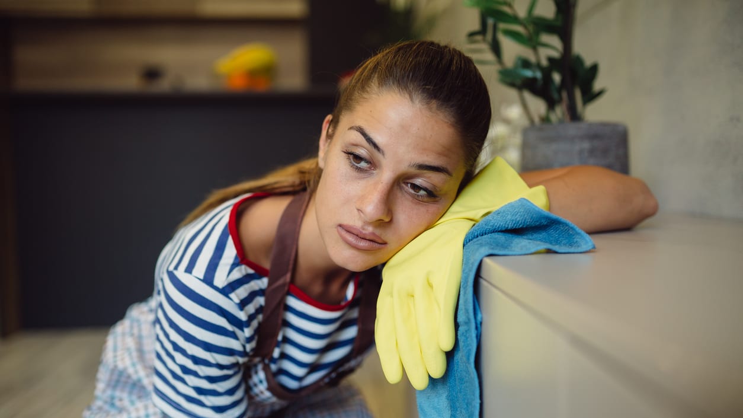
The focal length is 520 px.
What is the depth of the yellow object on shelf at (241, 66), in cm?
255.5
